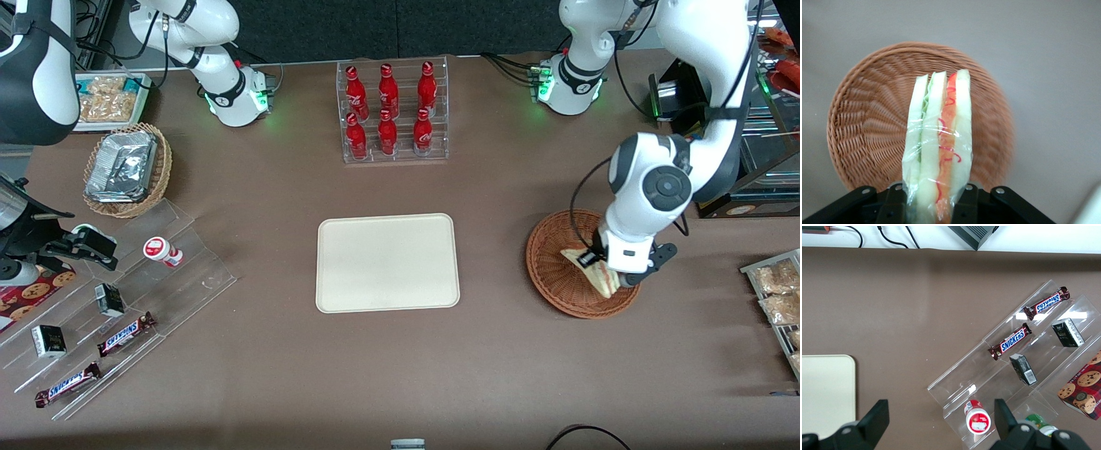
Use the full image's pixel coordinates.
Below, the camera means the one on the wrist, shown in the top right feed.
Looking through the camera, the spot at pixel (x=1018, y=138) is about three hundred eighteen millimetres away.
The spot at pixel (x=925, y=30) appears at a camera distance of three hundred eight millimetres.
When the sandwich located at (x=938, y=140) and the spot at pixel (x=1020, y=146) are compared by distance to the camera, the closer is the sandwich located at (x=938, y=140).
